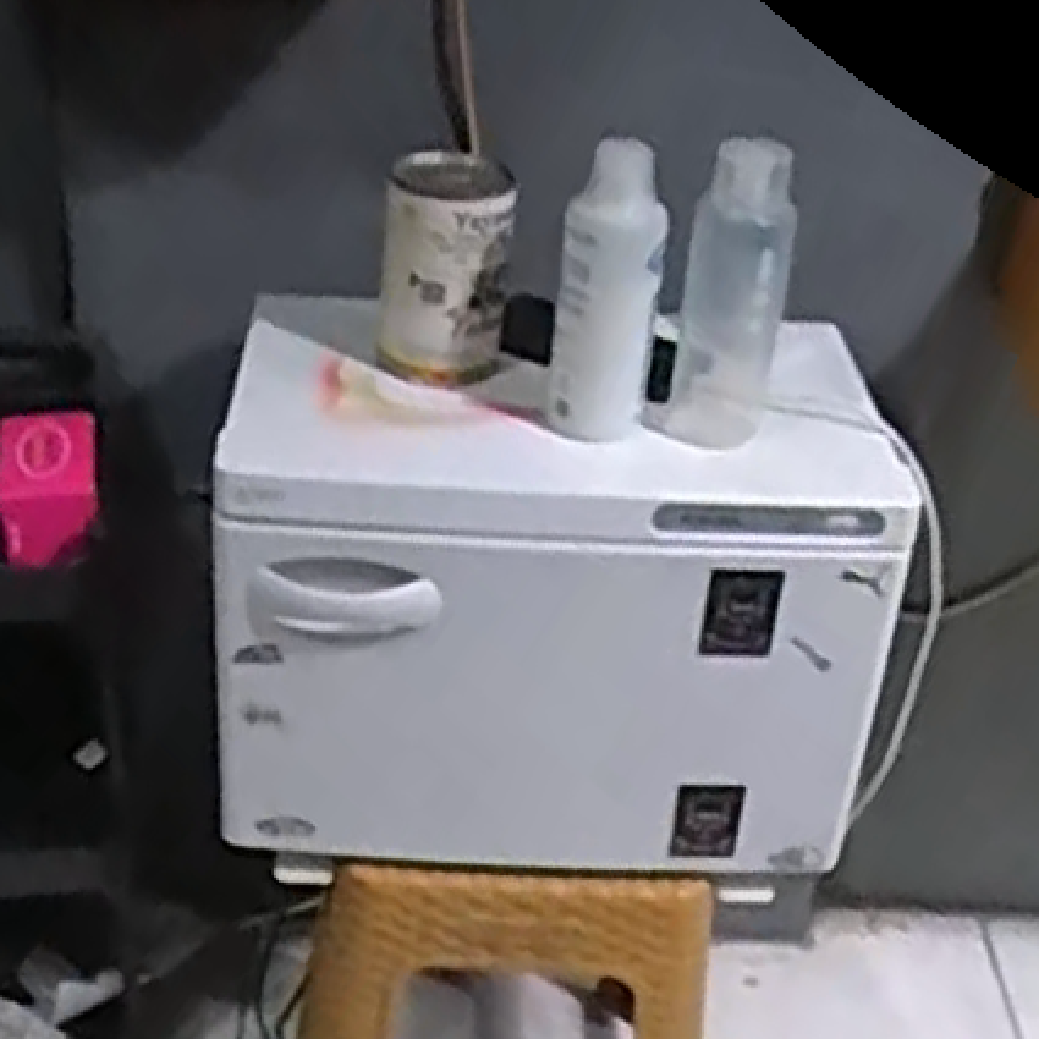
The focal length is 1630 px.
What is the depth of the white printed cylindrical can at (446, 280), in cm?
113.2
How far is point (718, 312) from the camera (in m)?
1.046
